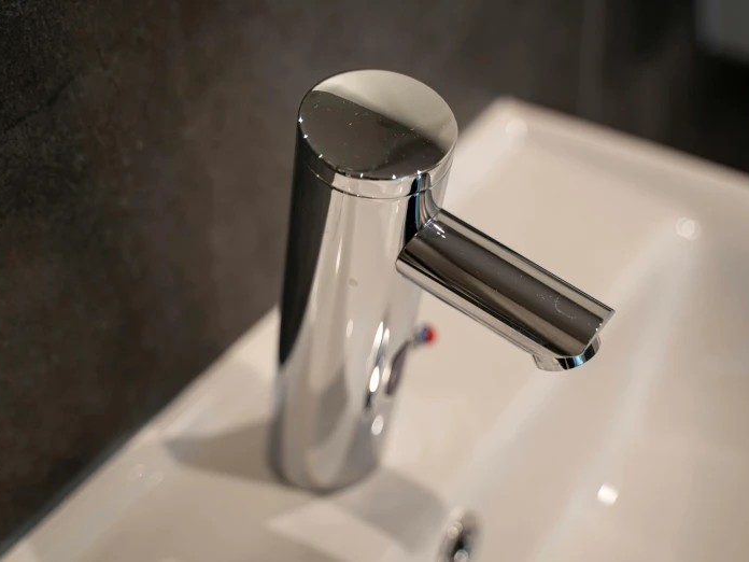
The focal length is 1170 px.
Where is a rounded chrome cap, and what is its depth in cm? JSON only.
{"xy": [376, 134], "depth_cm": 36.8}
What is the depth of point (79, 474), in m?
0.466
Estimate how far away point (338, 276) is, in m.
0.397
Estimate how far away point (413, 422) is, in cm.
51.9
